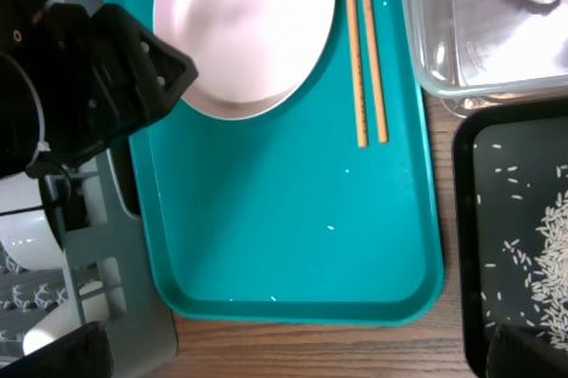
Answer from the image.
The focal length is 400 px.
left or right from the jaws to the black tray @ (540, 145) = right
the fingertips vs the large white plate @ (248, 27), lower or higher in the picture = lower
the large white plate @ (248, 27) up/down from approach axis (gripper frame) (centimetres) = up by 7
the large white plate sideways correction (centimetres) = left by 5
